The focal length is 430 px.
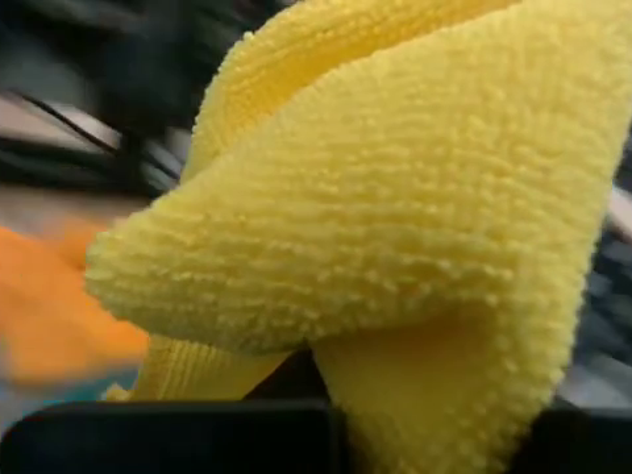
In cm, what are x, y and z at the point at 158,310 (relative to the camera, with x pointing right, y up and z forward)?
(-2.5, -1.2, 6.8)

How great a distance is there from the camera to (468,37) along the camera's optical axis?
6.0cm

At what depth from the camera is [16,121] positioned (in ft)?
1.694

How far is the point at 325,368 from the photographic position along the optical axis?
65 millimetres

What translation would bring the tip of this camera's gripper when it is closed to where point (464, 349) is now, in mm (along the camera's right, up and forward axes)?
(3, 4, -53)

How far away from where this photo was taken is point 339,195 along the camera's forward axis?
6.0cm

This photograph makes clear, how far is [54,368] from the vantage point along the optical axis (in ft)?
1.085

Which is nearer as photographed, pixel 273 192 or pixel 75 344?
pixel 273 192

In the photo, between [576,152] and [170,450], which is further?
[576,152]

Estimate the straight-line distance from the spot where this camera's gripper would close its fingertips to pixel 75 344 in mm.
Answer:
311

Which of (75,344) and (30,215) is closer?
(75,344)

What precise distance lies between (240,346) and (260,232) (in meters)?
0.019

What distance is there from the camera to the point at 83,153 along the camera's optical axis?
0.496 metres

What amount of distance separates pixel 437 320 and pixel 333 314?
0.57 inches

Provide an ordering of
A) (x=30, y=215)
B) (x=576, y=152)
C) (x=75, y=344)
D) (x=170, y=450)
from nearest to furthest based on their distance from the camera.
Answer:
(x=170, y=450)
(x=576, y=152)
(x=75, y=344)
(x=30, y=215)

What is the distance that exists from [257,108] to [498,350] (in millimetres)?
62

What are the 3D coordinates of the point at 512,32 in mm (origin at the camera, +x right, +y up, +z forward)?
(28, 29, 59)

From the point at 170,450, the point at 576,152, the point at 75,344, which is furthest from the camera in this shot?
the point at 75,344

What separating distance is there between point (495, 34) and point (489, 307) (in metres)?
0.038

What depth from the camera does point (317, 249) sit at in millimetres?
60

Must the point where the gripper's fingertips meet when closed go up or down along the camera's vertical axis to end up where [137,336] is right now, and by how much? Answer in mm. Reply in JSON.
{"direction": "down", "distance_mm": 63}

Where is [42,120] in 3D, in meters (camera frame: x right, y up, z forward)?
(-0.329, 0.141, 0.531)

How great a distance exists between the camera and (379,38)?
76 mm

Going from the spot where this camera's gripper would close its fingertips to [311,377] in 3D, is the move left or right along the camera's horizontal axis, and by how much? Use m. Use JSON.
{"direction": "left", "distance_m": 0.018}

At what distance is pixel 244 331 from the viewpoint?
0.065m
